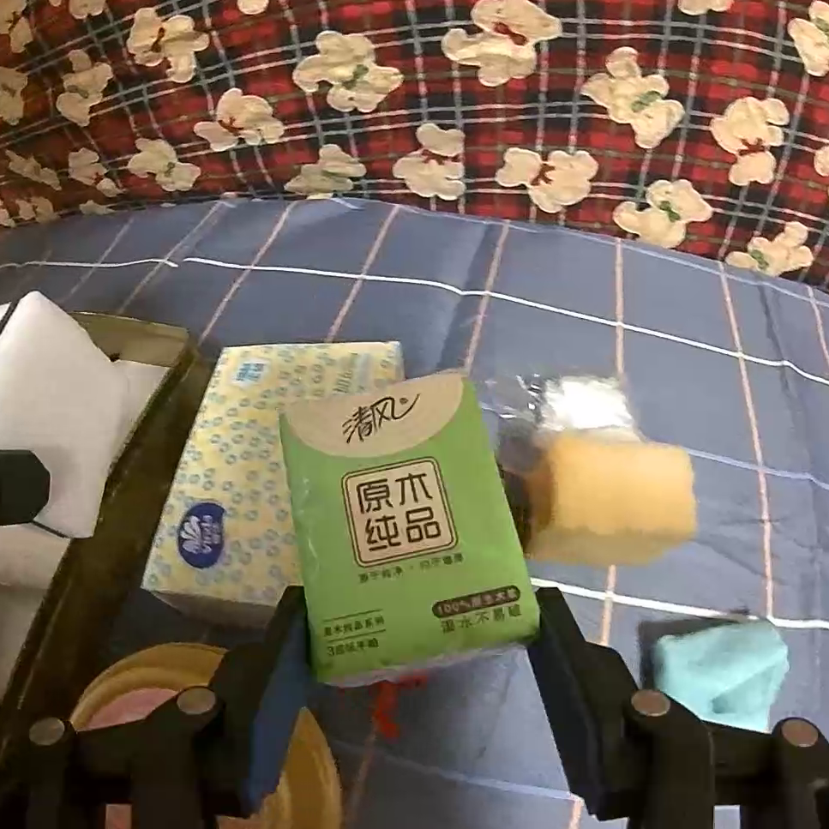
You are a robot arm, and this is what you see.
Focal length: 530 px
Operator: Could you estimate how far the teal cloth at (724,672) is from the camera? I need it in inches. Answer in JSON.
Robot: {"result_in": 7.3}
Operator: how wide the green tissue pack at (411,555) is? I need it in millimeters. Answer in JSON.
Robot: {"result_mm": 47}
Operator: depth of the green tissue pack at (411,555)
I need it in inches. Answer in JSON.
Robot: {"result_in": 4.3}
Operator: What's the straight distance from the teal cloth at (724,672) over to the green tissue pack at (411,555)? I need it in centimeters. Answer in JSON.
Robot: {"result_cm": 17.0}
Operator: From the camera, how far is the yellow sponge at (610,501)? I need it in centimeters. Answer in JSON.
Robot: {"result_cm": 19.2}
